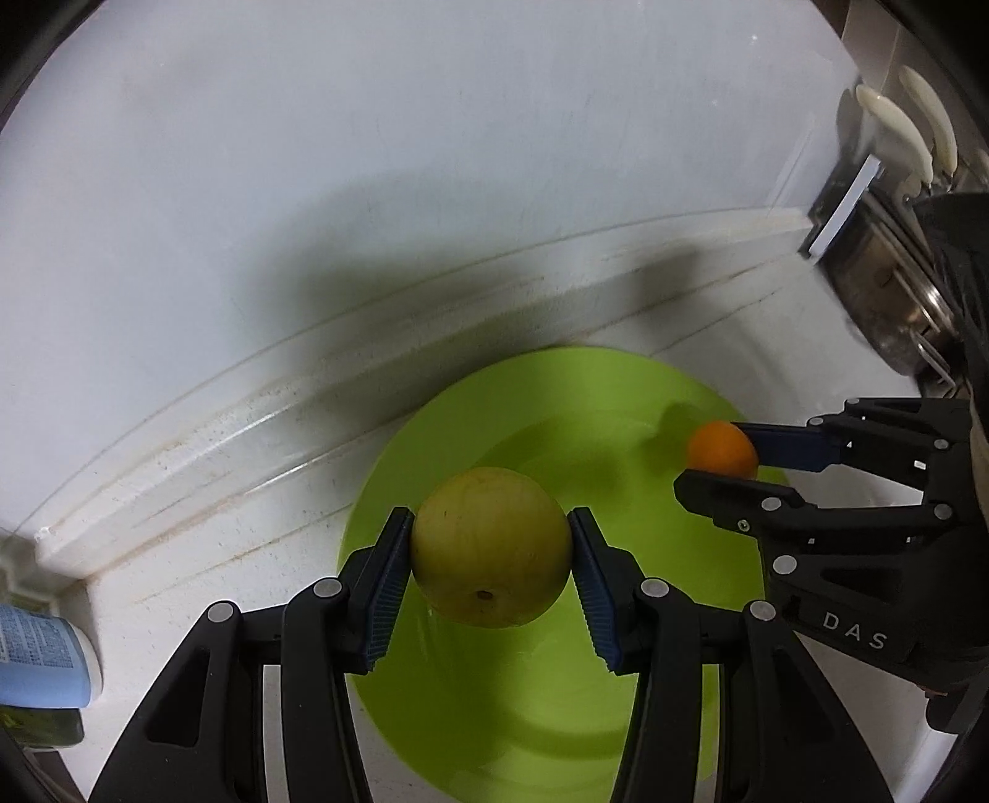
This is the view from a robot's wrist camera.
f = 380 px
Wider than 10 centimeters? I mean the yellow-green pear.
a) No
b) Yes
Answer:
a
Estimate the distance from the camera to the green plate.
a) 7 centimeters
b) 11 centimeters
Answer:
b
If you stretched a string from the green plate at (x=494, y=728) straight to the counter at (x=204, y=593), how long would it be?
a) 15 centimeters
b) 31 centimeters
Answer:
a
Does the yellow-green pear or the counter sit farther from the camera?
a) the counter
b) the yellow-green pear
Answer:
a
